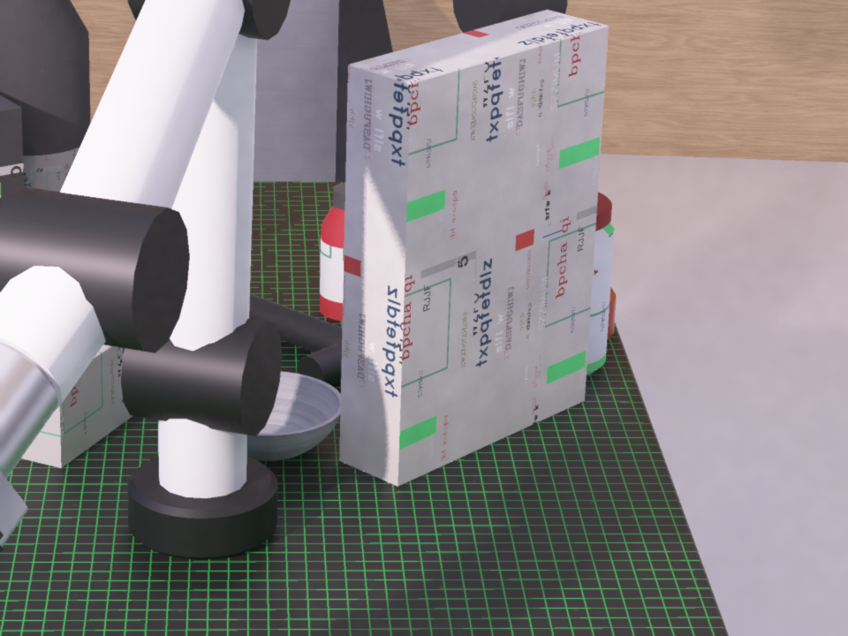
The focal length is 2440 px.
the box at (x=468, y=239) camera distance:
1.60 m
distance to pixel (x=243, y=377) minus distance to pixel (x=158, y=246):
0.29 m
pixel (x=246, y=198) depth (from camera):
1.47 m
depth of pixel (x=216, y=545):
1.51 m
